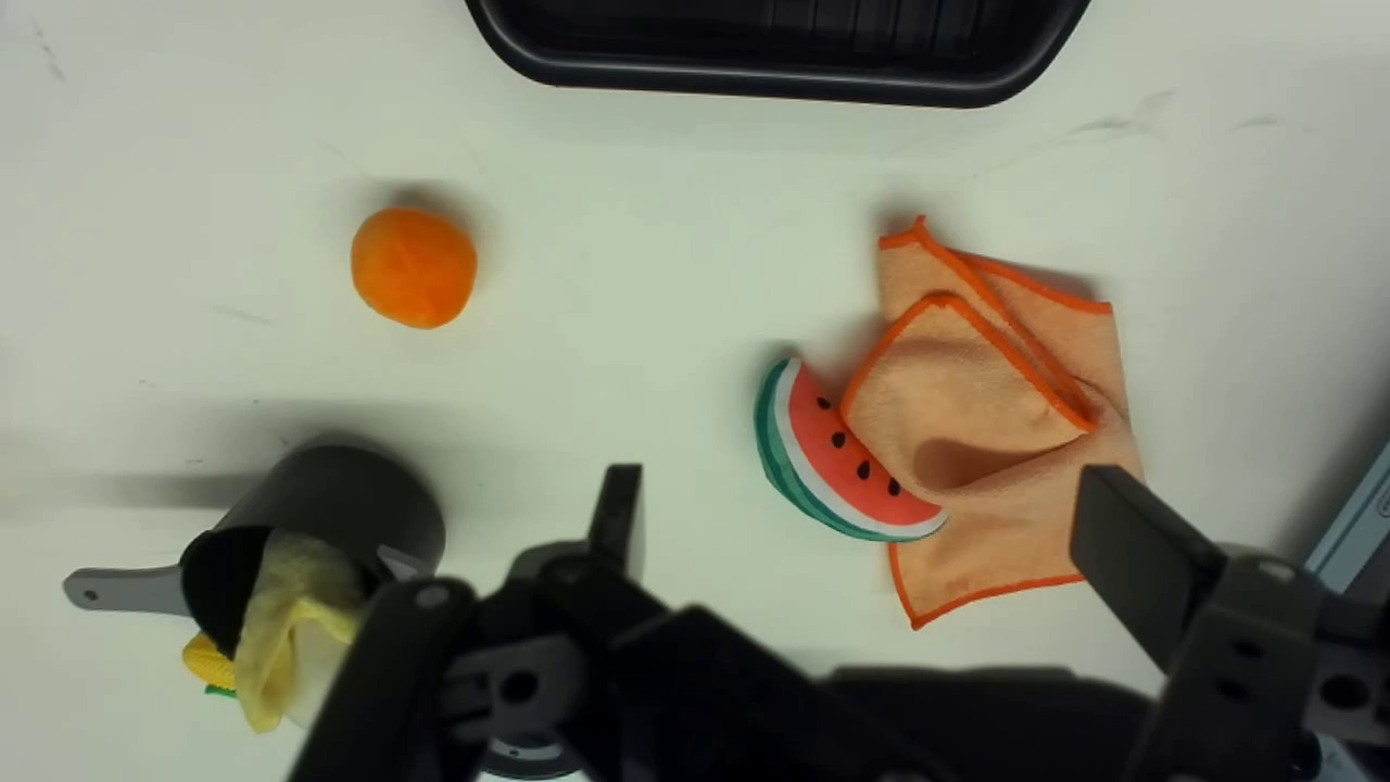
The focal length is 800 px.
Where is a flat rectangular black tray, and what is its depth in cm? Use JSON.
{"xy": [761, 37], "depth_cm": 34.2}
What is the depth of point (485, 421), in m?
0.449
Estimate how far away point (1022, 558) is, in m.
0.470
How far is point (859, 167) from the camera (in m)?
0.376
